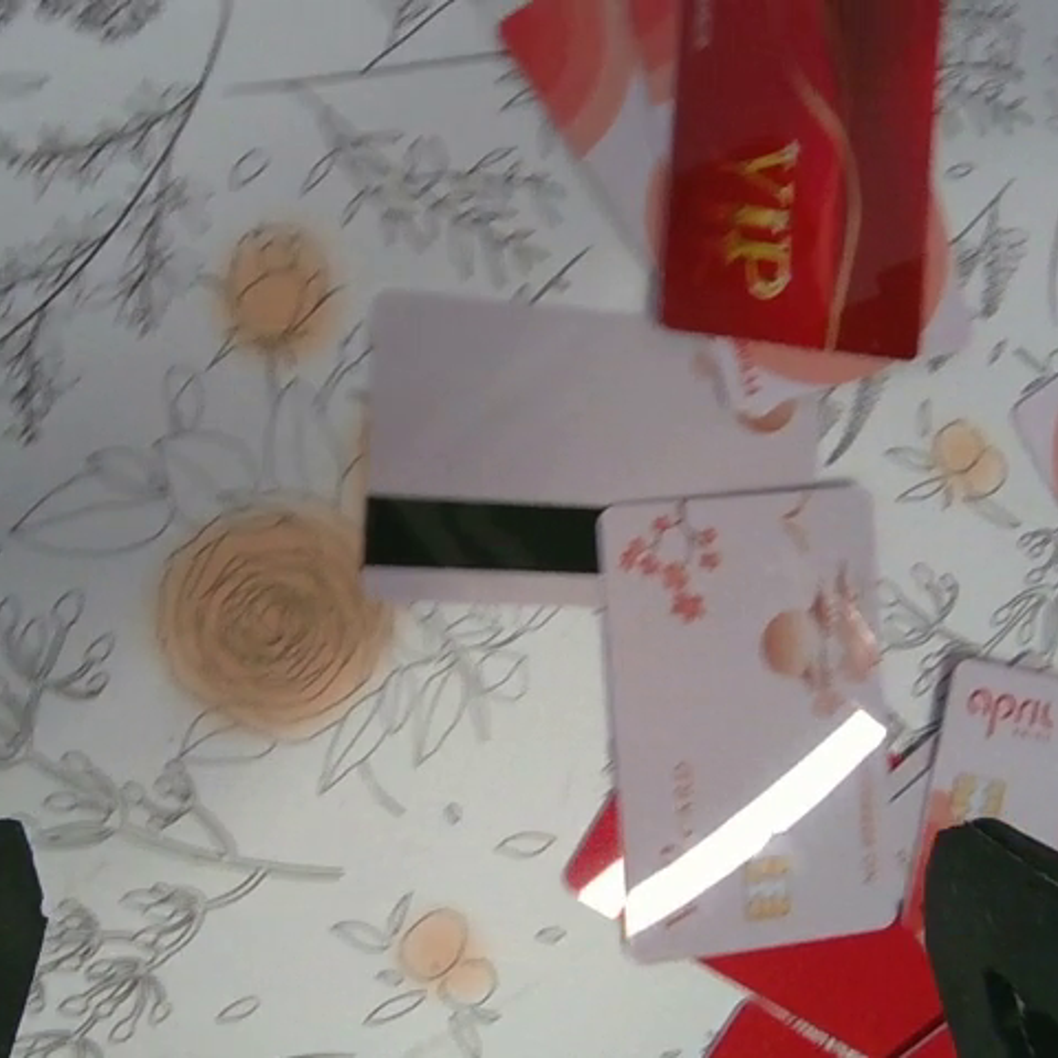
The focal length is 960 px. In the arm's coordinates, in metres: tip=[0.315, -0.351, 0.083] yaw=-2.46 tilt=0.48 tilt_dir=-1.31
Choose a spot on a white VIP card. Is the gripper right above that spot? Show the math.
White VIP card: at (752, 721)
Spot straight below the gripper: (399, 723)
Error right in the picture ≈ 0.067 m
Error up in the picture ≈ -0.003 m
Picture right, in the arm's axes = (cos(yaw), sin(yaw)) = (cos(-2.46), sin(-2.46)) = (-0.777, -0.630)
Picture up, in the arm's axes = (-sin(yaw), cos(yaw)) = (0.630, -0.777)
Move = error right * picture right + error up * picture up = 0.067 * (-0.777, -0.630) + (-0.003) * (0.630, -0.777) = (-0.054, -0.040) m
Target = tip + move = (0.315, -0.351) + (-0.054, -0.040) = (0.261, -0.391) m
Length of the move = sqrt((-0.054)^2 + (-0.040)^2) = 0.067 m
Lined up (within 0.02 m)? 0.067 >= 0.02, so no
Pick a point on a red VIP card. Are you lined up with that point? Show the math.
Red VIP card: at (796, 203)
Spot straight below the gripper: (399, 723)
Error right in the picture ≈ 0.076 m
Error up in the picture ≈ 0.094 m
Picture right, in the arm's axes = (cos(yaw), sin(yaw)) = (cos(-2.46), sin(-2.46)) = (-0.777, -0.630)
Picture up, in the arm's axes = (-sin(yaw), cos(yaw)) = (0.630, -0.777)
Move = error right * picture right + error up * picture up = 0.076 * (-0.777, -0.630) + 0.094 * (0.630, -0.777) = (0.000, -0.121) m
Target = tip + move = (0.315, -0.351) + (0.000, -0.121) = (0.315, -0.472) m
Length of the move = sqrt(0.000^2 + (-0.121)^2) = 0.121 m
Lined up (within 0.02 m)? 0.121 >= 0.02, so no
